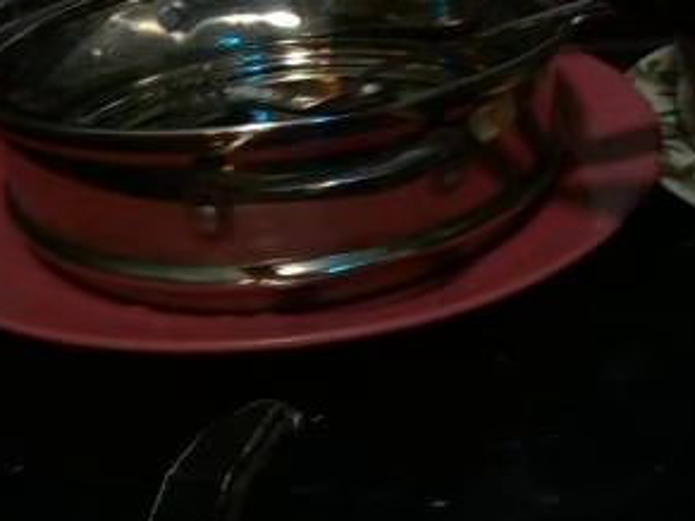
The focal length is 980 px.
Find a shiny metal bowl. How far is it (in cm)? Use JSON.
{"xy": [244, 144], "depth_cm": 19.9}
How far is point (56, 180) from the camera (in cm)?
21.8
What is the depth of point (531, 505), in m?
0.184
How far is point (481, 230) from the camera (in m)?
0.233
